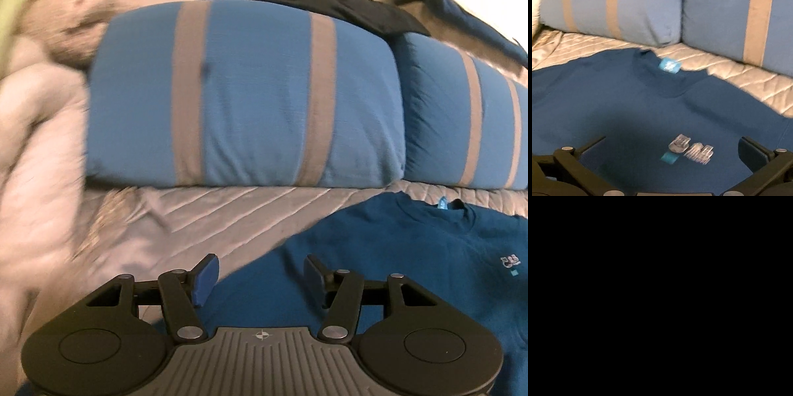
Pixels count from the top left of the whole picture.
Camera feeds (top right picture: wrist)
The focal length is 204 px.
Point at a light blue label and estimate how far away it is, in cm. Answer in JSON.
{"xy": [669, 65], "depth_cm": 40.6}
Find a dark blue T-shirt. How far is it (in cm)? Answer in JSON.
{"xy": [627, 106], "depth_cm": 33.8}
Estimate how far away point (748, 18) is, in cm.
35.5
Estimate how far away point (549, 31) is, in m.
0.702
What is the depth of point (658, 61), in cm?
42.8
